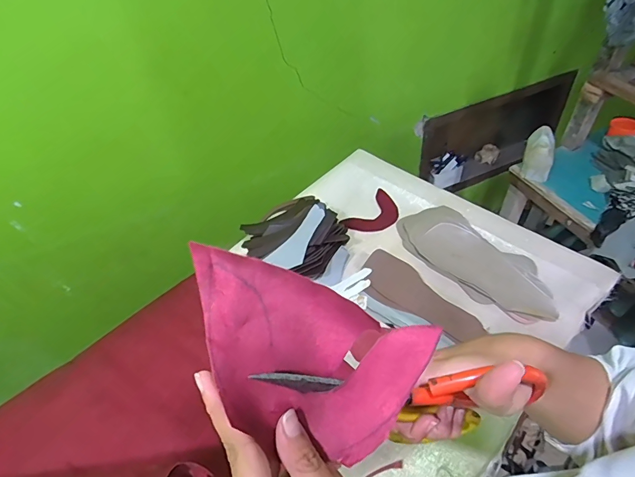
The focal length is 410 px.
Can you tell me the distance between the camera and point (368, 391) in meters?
0.224

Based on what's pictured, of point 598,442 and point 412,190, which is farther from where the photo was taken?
point 412,190

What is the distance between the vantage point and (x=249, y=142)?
1245mm

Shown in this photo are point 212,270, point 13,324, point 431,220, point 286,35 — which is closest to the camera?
point 212,270

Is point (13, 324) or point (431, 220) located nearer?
point (431, 220)

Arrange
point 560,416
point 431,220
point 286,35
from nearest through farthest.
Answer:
point 560,416 < point 431,220 < point 286,35

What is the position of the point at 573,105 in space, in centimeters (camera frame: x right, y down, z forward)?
(66.7, -34.6, 101.9)

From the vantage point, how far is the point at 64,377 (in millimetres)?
714

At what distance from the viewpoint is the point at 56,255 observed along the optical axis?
3.692 feet

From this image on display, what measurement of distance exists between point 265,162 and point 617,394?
1.109 meters

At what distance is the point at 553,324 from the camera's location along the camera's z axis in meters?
0.651

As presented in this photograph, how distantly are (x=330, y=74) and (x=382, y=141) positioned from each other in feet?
0.951

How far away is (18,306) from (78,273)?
0.178m

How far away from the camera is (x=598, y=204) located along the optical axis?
96.7 centimetres

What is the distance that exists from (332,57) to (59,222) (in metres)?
0.819

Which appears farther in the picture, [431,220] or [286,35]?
[286,35]

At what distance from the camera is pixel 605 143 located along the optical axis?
106.4 centimetres

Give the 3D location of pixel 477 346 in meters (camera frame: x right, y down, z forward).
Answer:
(0.113, 0.076, 0.279)

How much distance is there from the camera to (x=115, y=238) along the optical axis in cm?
118.1

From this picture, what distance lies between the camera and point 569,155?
3.511 feet

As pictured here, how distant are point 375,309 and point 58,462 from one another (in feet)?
1.712

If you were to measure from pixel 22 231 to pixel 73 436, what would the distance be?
0.607 meters

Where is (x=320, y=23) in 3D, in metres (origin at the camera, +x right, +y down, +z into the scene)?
(0.010, -0.528, 1.005)
